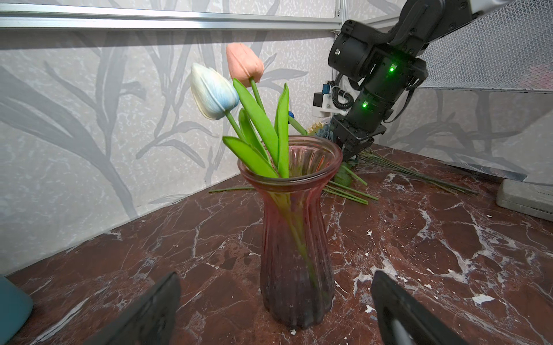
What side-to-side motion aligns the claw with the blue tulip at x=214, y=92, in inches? It comes to 2.0 in to the left.
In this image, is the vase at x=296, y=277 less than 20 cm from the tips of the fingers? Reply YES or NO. YES
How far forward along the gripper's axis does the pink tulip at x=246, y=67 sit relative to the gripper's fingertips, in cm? 14.4 cm forward.
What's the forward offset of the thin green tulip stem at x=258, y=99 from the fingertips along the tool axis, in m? 0.147 m more.
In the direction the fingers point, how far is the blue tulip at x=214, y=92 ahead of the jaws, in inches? 4.1 in in the pointing direction.
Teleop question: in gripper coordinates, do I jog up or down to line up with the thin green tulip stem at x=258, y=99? You'd move up.
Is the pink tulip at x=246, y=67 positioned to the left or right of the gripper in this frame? I'd say left.
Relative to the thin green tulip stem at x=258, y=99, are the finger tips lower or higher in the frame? In the frame, the finger tips appear lower than the thin green tulip stem at x=258, y=99.
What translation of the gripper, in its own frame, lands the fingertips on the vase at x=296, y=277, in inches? The fingertips will meet the vase at x=296, y=277 after a gripper-frame move of 0.9 in to the right, 4.3 in down and 3.2 in forward.
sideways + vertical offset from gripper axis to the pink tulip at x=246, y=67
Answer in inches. You'd move 1.1 in to the left and 3.4 in up.
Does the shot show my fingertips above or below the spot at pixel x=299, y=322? The fingertips appear above the spot at pixel x=299, y=322 in the shot.
